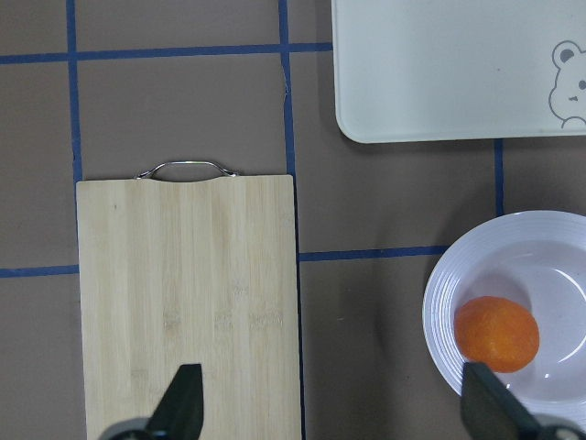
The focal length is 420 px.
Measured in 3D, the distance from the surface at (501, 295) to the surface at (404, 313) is 10.8 cm.
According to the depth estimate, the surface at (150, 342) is 46.9 cm from the camera.
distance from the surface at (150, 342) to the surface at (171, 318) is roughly 3.5 cm
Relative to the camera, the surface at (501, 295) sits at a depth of 47.4 cm.
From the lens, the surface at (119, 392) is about 47.0 cm away.
